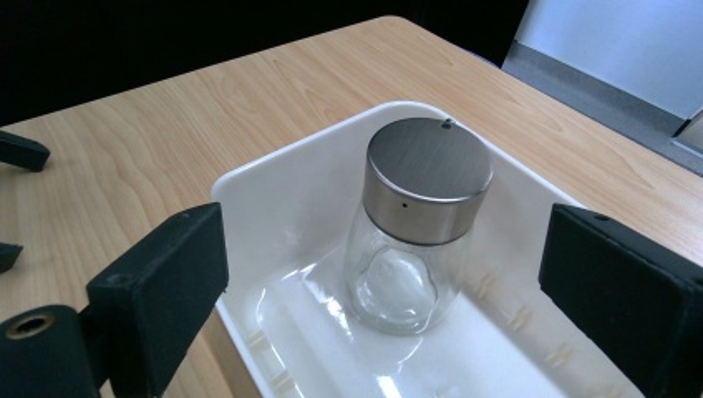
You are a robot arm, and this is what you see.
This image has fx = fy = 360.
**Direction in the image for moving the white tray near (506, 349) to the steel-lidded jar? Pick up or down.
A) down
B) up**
B

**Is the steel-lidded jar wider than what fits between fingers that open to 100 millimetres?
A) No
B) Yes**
A

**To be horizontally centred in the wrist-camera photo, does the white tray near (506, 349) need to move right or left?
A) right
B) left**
B

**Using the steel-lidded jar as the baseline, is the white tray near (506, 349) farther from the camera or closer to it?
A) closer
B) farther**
B

